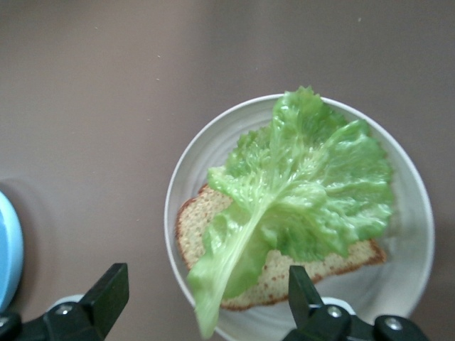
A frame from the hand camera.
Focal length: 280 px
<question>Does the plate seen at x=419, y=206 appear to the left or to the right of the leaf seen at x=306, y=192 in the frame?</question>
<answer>Right</answer>
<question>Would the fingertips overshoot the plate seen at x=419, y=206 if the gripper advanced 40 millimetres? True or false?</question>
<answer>True</answer>
